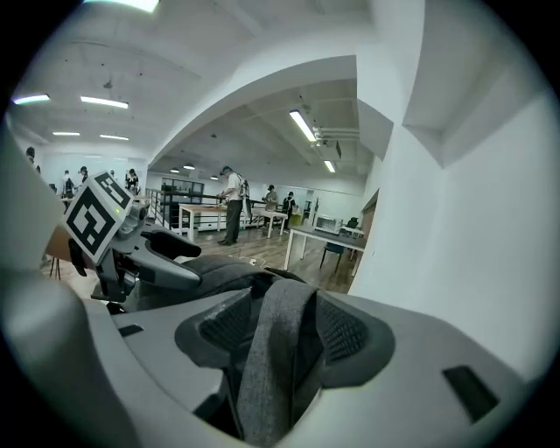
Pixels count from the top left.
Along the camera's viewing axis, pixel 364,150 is 3.14 metres out.
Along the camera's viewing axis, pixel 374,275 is 0.40 metres out.
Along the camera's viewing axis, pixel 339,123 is 2.58 metres out.
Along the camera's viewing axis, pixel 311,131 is 2.68 metres out.
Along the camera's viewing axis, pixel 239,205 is 3.14 metres out.
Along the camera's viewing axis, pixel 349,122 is 2.39 metres out.
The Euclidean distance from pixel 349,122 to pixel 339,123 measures 0.28 metres.
